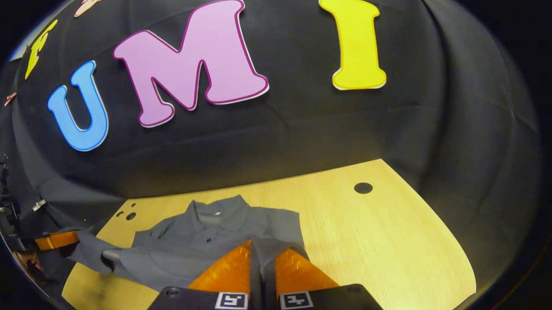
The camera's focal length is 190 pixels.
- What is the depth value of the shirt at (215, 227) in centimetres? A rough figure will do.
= 46
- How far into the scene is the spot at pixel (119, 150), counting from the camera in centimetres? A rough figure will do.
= 46
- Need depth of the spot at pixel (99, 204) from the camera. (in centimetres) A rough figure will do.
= 51
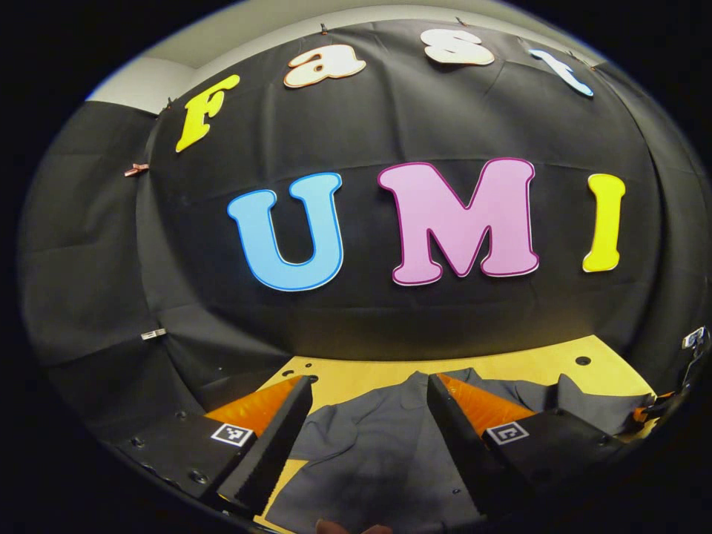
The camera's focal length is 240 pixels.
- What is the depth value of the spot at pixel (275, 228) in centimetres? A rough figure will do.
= 58
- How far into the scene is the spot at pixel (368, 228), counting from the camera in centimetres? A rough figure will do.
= 52
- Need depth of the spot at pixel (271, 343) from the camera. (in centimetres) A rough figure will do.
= 79
